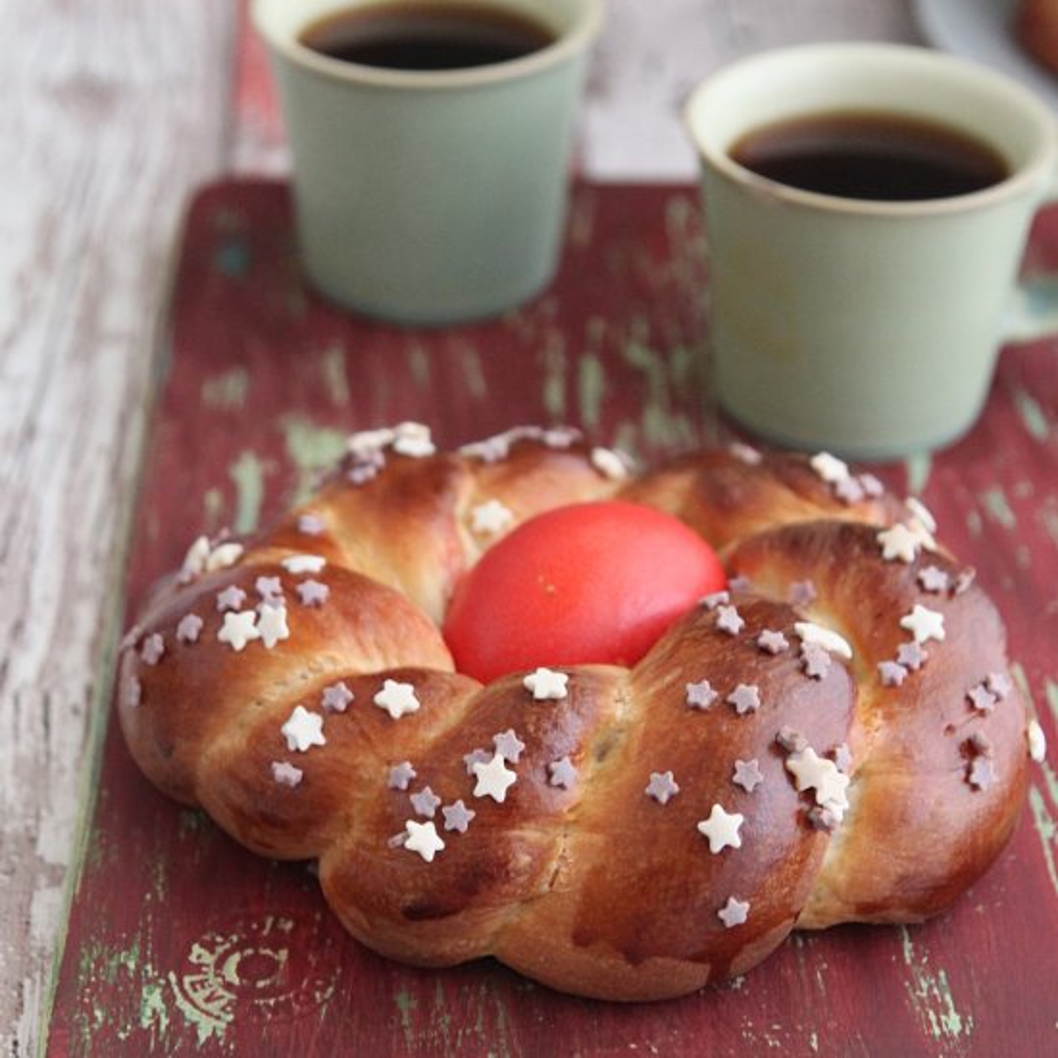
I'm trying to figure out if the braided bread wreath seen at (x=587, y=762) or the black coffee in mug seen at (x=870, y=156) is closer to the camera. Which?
the braided bread wreath
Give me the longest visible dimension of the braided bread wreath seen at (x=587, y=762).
16.8cm
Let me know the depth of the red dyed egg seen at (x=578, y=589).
53.5cm
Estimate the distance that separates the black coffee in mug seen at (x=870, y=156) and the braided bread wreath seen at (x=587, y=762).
23.1cm
